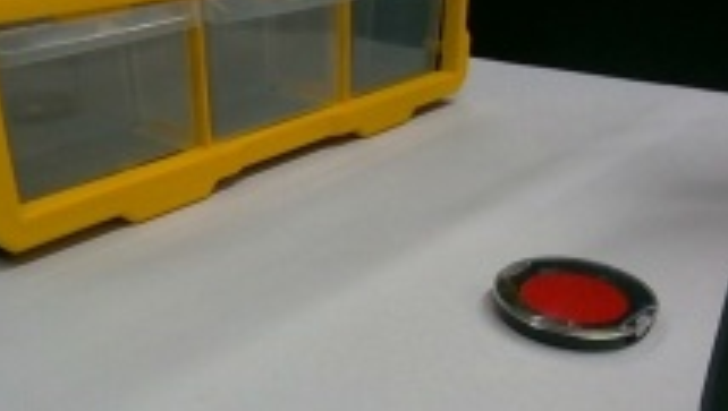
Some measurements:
Q1. Depth estimate for the red disc seen at <576, 300>, please.
Options: 29.9 cm | 14.0 cm
A1. 29.9 cm

Q2. What's the distance from my viewpoint to the spot at pixel <178, 106>?
Options: 39.5 cm | 24.1 cm
A2. 39.5 cm

Q3. Out of the spot at pixel <178, 39> and the spot at pixel <86, 28>, which is closer in?
Options: the spot at pixel <86, 28> | the spot at pixel <178, 39>
A3. the spot at pixel <86, 28>

Q4. If I'm looking through this camera, how far away is the spot at pixel <474, 382>?
Options: 15.3 cm | 9.0 cm | 43.8 cm | 25.9 cm
A4. 25.9 cm

Q5. Distance of the spot at pixel <705, 147> from the lens?
Options: 415.2 cm | 100.9 cm | 204.7 cm | 49.8 cm
A5. 49.8 cm

